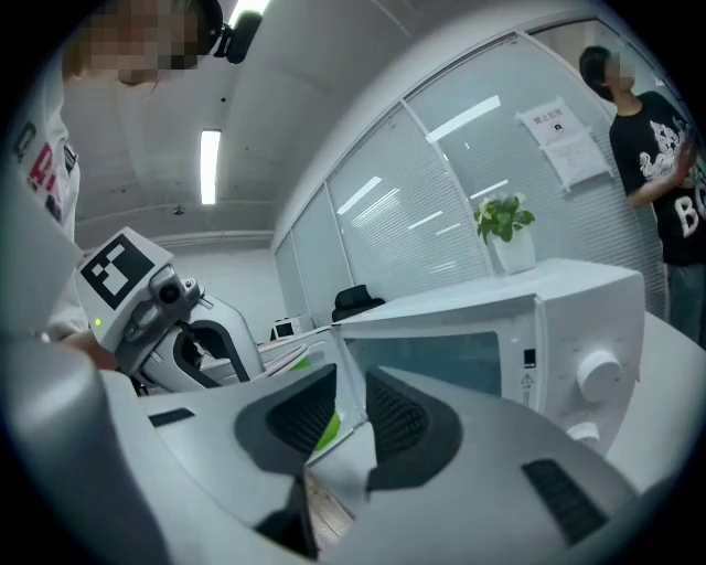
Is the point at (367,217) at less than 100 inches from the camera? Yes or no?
Yes
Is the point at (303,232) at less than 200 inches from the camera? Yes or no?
Yes
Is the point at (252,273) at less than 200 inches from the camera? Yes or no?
Yes
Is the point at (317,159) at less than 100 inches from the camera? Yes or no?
Yes
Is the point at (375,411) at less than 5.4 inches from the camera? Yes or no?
Yes
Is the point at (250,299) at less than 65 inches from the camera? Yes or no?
No
